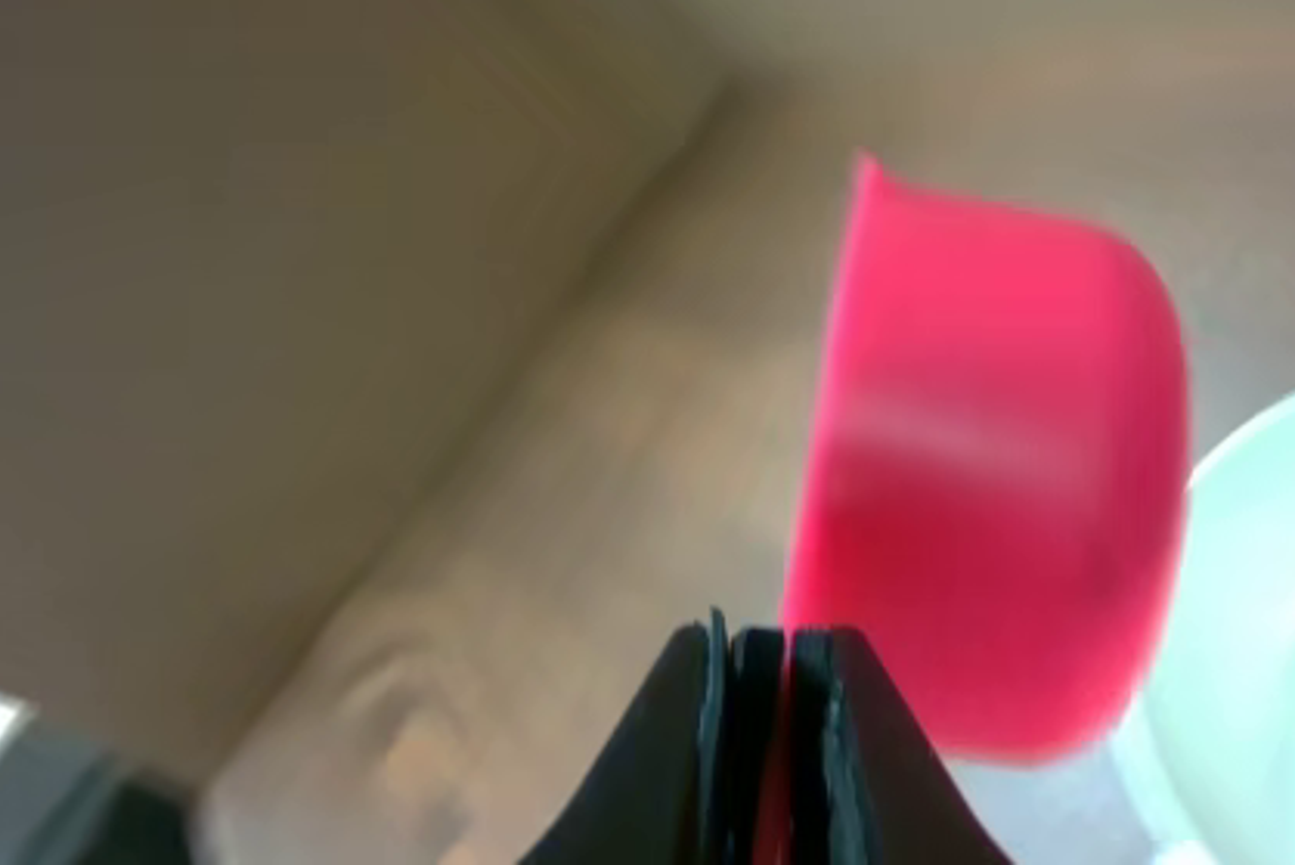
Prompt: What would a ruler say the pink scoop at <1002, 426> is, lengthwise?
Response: 6.6 centimetres

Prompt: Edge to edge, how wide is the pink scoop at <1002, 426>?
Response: 4.3 centimetres

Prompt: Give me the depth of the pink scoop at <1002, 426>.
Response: 11.4 centimetres

